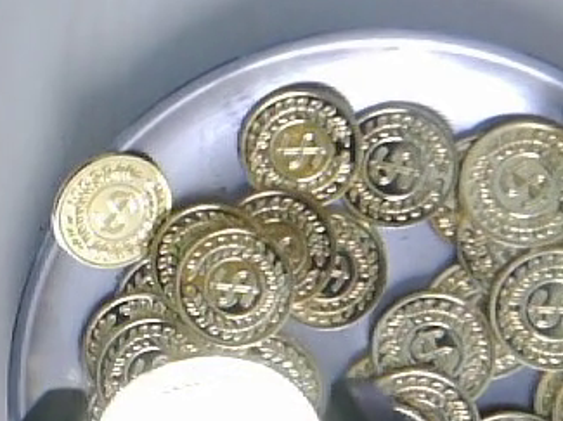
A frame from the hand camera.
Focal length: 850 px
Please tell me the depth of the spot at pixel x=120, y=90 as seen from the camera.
0.248 m

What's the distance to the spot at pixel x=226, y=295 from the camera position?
0.244 m

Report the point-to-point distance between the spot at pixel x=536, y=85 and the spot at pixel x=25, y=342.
0.158 m

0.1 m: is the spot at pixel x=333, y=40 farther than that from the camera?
Yes

